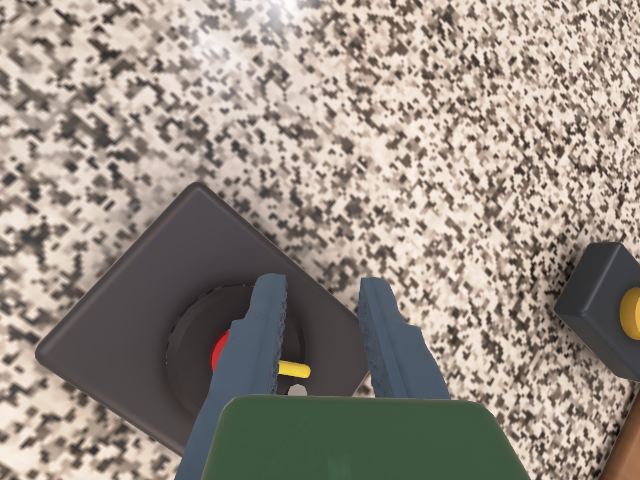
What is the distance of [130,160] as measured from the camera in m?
0.21

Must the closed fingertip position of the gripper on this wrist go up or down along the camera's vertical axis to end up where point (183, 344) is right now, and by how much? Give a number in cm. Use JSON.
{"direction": "down", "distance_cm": 2.1}

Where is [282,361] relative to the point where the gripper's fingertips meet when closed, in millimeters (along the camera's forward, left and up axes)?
(7, 17, -29)

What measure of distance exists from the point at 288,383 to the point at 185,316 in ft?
0.18

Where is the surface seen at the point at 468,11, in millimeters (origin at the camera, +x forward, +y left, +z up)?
(297, -105, 162)

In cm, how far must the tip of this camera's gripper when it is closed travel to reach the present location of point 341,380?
6.5

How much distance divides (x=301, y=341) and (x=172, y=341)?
5.5cm

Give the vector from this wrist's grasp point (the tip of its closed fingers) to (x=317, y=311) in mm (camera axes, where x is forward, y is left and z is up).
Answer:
(39, 2, -13)

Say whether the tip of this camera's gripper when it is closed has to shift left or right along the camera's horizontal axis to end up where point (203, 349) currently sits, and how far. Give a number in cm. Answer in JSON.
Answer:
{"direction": "left", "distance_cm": 4.9}

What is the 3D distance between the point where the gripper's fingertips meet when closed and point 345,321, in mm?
50

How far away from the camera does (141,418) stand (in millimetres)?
176

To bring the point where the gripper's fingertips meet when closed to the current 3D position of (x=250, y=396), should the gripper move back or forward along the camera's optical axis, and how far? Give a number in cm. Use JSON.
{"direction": "back", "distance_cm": 12.0}

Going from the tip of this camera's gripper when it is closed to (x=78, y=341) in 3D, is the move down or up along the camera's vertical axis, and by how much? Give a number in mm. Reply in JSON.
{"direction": "down", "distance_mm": 19}

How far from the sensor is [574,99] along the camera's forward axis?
0.33 meters

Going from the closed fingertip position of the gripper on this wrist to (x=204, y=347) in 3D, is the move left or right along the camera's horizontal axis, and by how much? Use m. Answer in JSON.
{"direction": "left", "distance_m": 0.049}

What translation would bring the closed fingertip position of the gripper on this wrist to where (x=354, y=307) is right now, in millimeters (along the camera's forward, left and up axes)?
(86, -20, -19)

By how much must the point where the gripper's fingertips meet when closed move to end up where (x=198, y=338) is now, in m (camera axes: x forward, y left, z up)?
(0.005, 0.051, -0.019)

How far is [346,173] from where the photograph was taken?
0.26 meters

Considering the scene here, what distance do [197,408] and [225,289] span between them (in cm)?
4.9

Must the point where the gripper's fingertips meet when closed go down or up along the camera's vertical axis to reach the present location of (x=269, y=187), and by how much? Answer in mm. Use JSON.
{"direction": "up", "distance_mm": 52}
